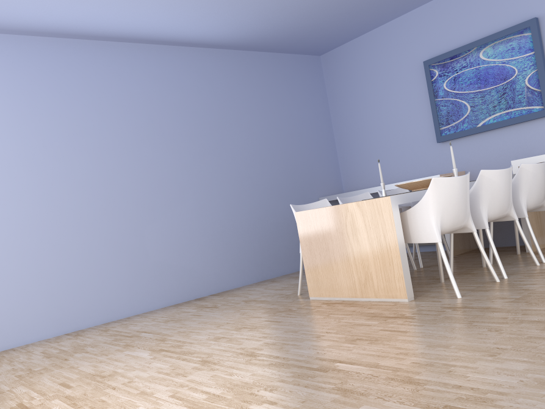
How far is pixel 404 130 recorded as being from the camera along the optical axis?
6.28 meters

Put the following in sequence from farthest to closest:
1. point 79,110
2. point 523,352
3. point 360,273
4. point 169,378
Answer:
1. point 79,110
2. point 360,273
3. point 169,378
4. point 523,352

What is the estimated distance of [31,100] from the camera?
16.1 ft

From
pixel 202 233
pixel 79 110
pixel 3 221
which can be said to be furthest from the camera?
pixel 202 233

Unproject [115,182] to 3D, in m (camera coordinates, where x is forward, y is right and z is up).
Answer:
(5.29, -1.52, 0.21)

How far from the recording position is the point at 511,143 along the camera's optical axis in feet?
17.4

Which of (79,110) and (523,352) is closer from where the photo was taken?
(523,352)

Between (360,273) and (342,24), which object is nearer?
(360,273)

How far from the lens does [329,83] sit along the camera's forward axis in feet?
23.4

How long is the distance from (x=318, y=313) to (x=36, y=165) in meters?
2.89

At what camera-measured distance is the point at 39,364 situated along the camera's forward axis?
12.1 feet

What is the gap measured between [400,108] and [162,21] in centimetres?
283

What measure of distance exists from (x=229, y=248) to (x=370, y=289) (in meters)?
2.45

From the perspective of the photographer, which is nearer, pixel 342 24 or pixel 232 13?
pixel 232 13

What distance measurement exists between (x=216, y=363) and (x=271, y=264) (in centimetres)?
345

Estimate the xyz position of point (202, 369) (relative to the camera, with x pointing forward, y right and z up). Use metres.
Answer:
(2.80, -0.36, -0.86)

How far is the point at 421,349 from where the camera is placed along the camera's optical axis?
2466 mm

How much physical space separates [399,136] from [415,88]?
59 cm

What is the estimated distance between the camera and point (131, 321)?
4.90 meters

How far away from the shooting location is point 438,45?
5.81 metres

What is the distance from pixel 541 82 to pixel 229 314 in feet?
11.5

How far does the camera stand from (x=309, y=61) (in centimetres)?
707

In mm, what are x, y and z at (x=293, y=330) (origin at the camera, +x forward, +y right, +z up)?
(3339, 133, -782)
